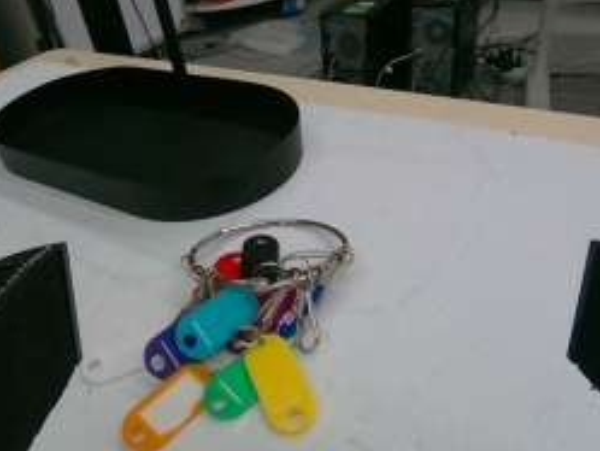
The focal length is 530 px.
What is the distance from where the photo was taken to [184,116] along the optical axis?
468mm

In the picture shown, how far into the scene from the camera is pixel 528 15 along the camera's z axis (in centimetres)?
241.7

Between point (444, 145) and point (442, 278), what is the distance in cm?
13.7

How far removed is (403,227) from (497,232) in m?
0.05

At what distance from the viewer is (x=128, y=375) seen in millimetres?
248

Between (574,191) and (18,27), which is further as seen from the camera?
(18,27)

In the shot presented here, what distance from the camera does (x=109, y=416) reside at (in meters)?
0.23

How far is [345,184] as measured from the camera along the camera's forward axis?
1.180 ft

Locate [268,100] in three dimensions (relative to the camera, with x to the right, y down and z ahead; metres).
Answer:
(-0.026, -0.103, 0.433)

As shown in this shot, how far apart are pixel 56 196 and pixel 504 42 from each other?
212.8cm

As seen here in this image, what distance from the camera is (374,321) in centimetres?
26.0

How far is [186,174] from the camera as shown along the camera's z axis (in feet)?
1.27

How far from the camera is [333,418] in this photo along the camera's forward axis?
220 millimetres

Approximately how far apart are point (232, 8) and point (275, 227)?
3.00 metres

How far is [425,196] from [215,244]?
136 mm

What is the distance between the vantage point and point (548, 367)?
0.755 feet

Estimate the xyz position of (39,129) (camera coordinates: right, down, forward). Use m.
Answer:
(-0.250, -0.093, 0.490)

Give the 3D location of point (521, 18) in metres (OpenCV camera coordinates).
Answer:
(0.981, -0.920, 2.409)

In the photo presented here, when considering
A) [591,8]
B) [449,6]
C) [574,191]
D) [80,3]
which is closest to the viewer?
[574,191]

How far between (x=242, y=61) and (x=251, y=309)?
239.9cm

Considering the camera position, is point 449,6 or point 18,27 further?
point 18,27

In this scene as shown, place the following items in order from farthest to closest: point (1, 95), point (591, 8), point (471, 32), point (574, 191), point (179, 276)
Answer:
point (591, 8) > point (471, 32) > point (1, 95) > point (574, 191) > point (179, 276)
